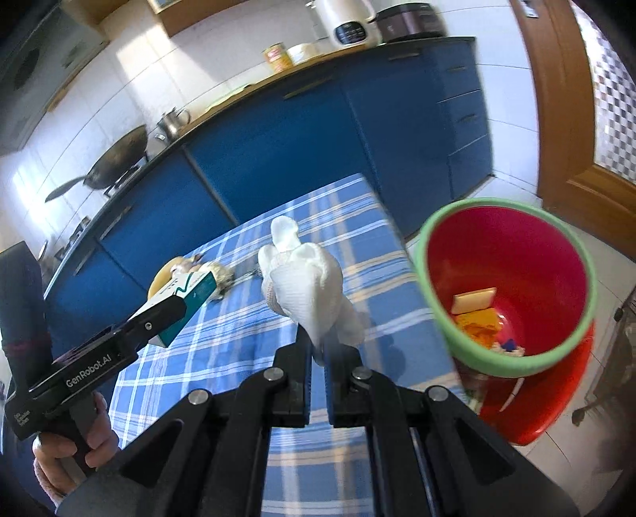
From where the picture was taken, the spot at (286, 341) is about 0.249 meters away.
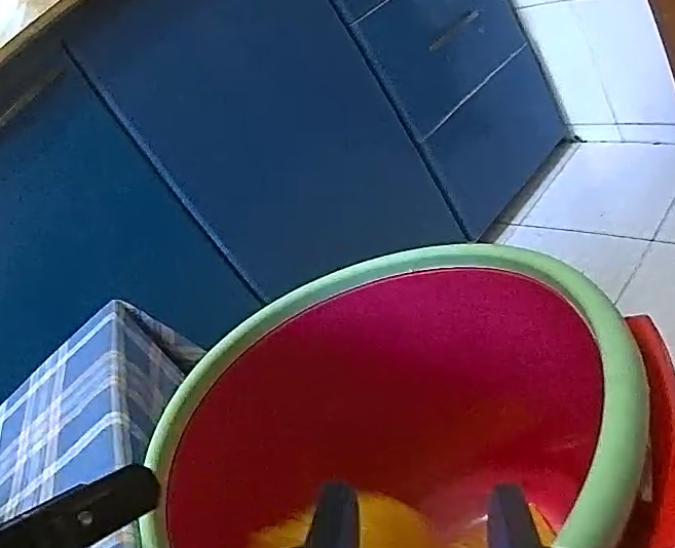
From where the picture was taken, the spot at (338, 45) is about 0.945 meters away.
